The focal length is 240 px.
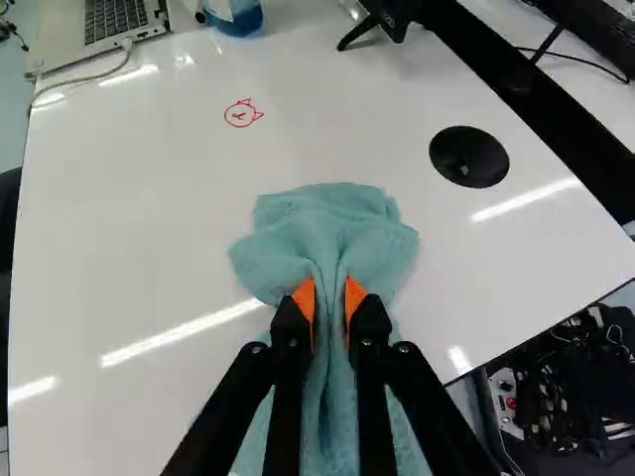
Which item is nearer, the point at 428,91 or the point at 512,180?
the point at 512,180

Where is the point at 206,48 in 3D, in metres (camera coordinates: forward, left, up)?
(0.354, 0.183, 0.304)

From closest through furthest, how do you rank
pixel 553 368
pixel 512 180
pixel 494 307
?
1. pixel 494 307
2. pixel 512 180
3. pixel 553 368

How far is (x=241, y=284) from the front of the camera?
0.21 meters

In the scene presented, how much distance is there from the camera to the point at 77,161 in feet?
0.91

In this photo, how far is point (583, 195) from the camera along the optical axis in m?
0.25

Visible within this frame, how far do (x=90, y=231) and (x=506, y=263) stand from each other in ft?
1.38

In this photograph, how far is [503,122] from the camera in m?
0.29

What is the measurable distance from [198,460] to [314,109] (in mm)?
337

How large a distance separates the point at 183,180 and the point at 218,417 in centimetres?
25.3

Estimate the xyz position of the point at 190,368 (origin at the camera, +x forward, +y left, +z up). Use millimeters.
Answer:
(194, 112, -100)

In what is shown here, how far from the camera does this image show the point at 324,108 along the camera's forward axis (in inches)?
11.99

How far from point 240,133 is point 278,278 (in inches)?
7.77

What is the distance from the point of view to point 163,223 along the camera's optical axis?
9.64 inches

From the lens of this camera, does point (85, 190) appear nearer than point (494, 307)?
No

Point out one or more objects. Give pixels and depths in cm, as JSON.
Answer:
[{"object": "small red doodle", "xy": [241, 114], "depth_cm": 30.2}, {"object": "green towel", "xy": [327, 223], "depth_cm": 22.0}]

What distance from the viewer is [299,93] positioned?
31.5 centimetres

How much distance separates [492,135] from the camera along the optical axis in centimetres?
28.5
